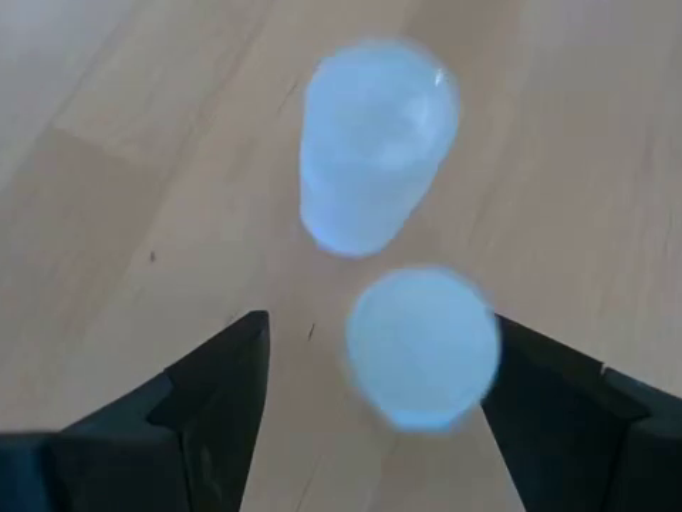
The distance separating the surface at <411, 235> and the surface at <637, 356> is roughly 7.9 cm.
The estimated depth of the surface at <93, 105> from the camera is 15.3 cm.
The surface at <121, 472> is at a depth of 4.3 cm.
